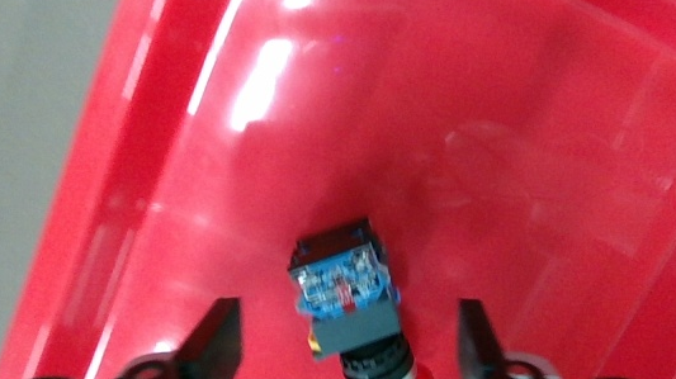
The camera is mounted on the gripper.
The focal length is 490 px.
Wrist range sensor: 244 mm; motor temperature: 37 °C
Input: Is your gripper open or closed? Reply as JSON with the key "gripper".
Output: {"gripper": "open"}
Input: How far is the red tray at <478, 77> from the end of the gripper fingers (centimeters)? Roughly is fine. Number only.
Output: 10
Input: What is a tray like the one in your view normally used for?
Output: It is normally used for holding or carrying things.
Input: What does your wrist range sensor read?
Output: My wrist range sensor reads 244 mm.
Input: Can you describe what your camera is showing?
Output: A small black, blue and grey object lies in a shiny red tray, with two dark gripper fingers at the bottom edge of the view.
